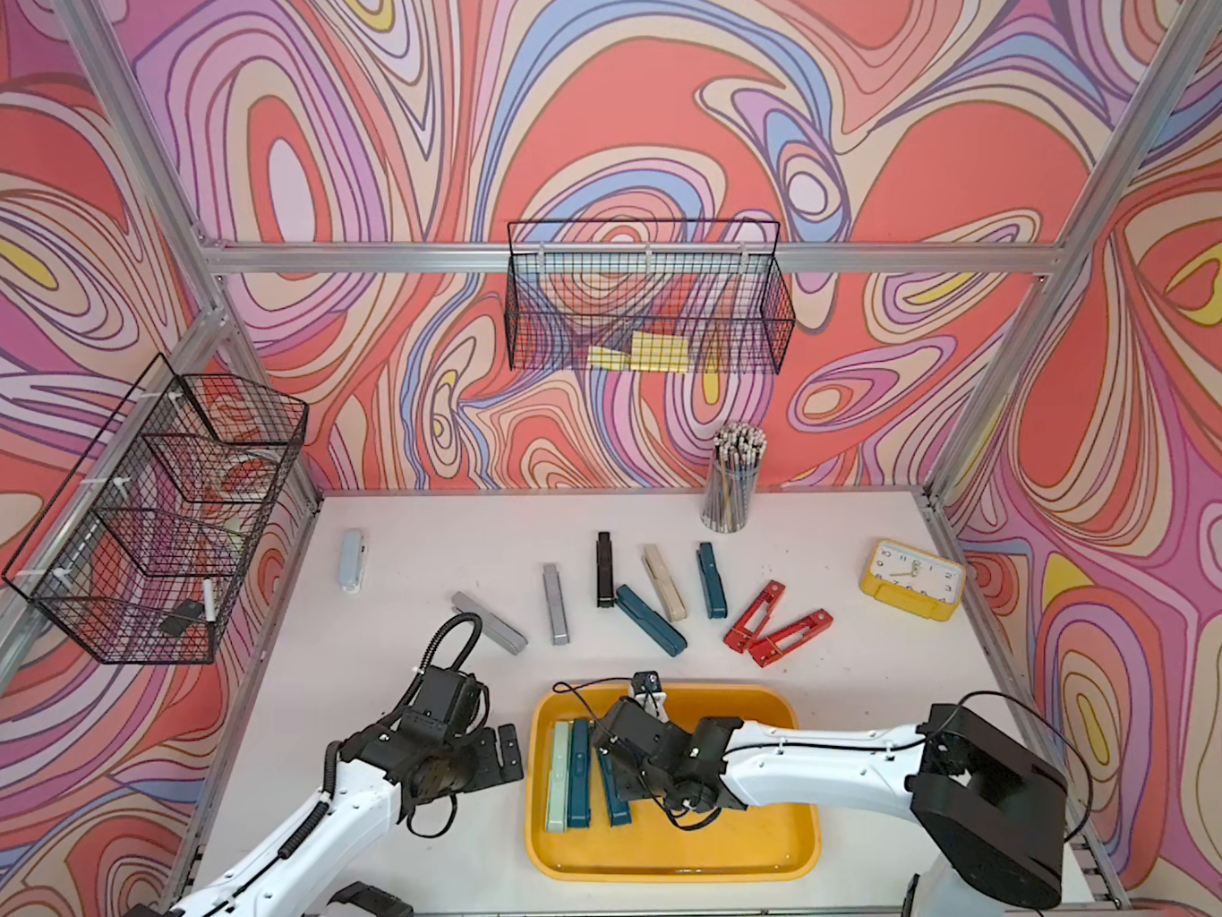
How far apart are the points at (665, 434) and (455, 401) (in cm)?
37.5
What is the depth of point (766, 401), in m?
1.133
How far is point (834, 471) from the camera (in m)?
1.251
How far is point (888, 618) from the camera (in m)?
1.058
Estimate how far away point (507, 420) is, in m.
1.153
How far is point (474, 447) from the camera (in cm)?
119.3
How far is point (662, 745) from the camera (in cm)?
67.0
